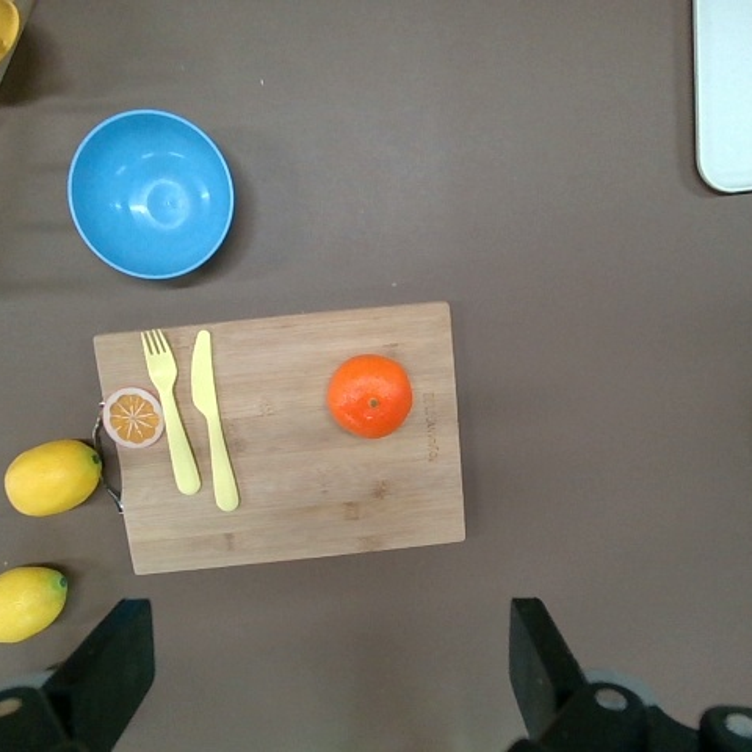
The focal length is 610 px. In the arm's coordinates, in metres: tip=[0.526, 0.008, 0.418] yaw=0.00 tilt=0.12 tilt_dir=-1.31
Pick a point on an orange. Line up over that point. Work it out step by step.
Orange: pixel (368, 387)
Where the gripper would land: (346, 368)
Offset right in the picture ≈ 0.019 m
Offset up in the picture ≈ -0.014 m
Picture right, in the arm's axes = (cos(yaw), sin(yaw)) = (cos(0.00), sin(0.00)) = (1.000, 0.000)
Picture up, in the arm's axes = (-sin(yaw), cos(yaw)) = (0.000, 1.000)
Move = offset right × picture right + offset up × picture up = 0.019 × (1.000, 0.000) + (-0.014) × (0.000, 1.000) = (0.019, -0.014) m
New position = tip + move = (0.526, 0.008) + (0.019, -0.014) = (0.545, -0.006) m
Distance to move = √(0.019² + (-0.014)²) = 0.024 m
Already lined up (within 0.02 m)? 0.024 ≥ 0.02, so no
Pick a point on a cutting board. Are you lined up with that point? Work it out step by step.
Cutting board: pixel (326, 492)
Where the gripper would land: (346, 368)
Offset right in the picture ≈ -0.023 m
Offset up in the picture ≈ -0.128 m
Picture right, in the arm's axes = (cos(yaw), sin(yaw)) = (cos(0.00), sin(0.00)) = (1.000, 0.000)
Picture up, in the arm's axes = (-sin(yaw), cos(yaw)) = (0.000, 1.000)
Move = offset right × picture right + offset up × picture up = -0.023 × (1.000, 0.000) + (-0.128) × (0.000, 1.000) = (-0.023, -0.128) m
New position = tip + move = (0.526, 0.008) + (-0.023, -0.128) = (0.503, -0.120) m
Distance to move = √((-0.023)² + (-0.128)²) = 0.130 m
Lined up (within 0.02 m)? 0.130 ≥ 0.02, so no
